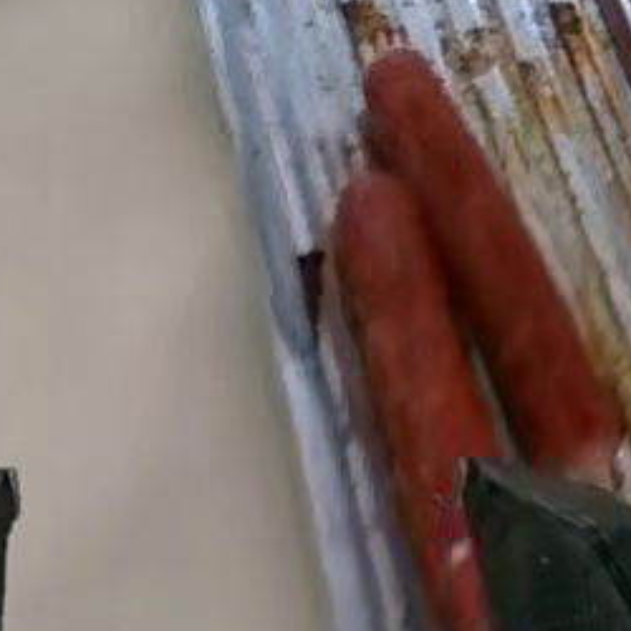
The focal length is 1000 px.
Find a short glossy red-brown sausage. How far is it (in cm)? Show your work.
Location: (430, 410)
Endpoints: (382, 436), (487, 409)
Span in pixels = √((487 − 382)² + (436 − 409)²) = 108 px
Actual span ≈ 1.9 cm
Distance = focal length × actual span ÷ span in pixels = 1000 × 1.9 ÷ 108 = 17.6 cm
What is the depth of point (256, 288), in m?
0.211
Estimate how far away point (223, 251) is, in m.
0.215
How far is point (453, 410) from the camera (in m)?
0.177
